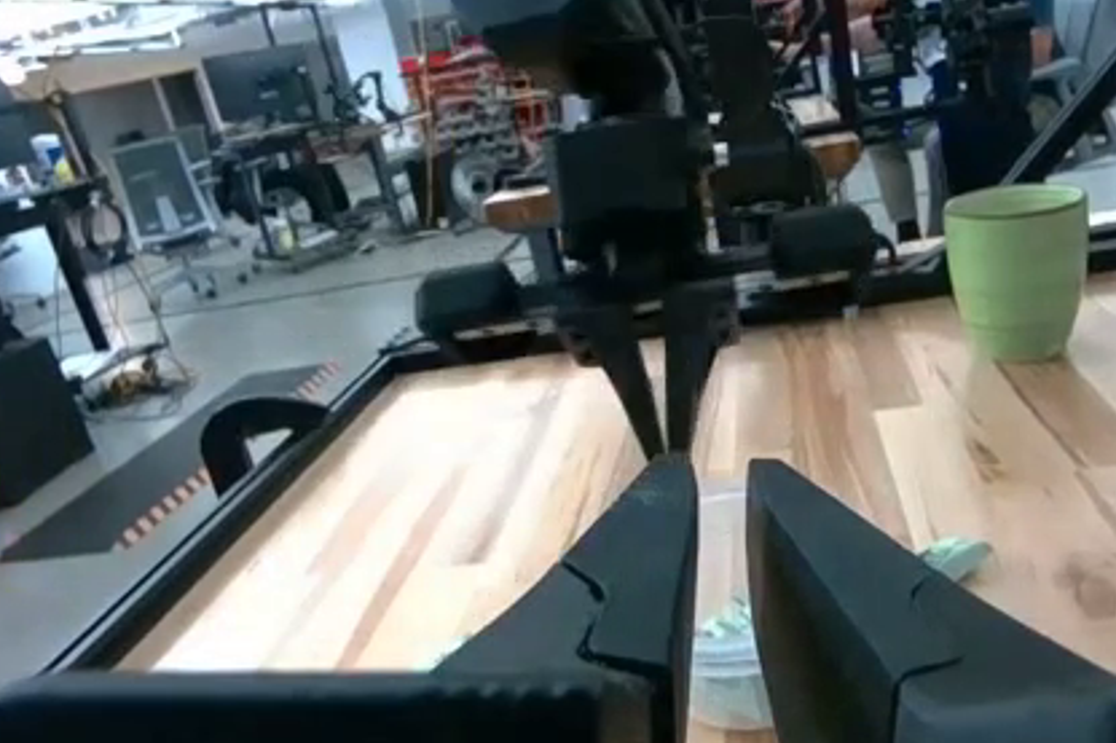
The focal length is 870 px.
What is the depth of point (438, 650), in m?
0.411
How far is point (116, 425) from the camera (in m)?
3.401
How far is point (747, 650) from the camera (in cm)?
35.8
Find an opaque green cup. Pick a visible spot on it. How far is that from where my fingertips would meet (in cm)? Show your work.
Where the fingertips would meet: pixel (731, 505), depth ≈ 11.0 cm
Opaque green cup: pixel (1015, 223), depth ≈ 54.4 cm
Forward = object depth - fingertip depth = 54.4 - 11.0 = 43.4 cm
Right of the fingertips ≈ 21.9 cm
Down from the fingertips ≈ -10.1 cm
Straight-line distance = √(forward² + right² + down²) = √(43.4² + 21.9² + (-10.1)²) = 49.7 cm
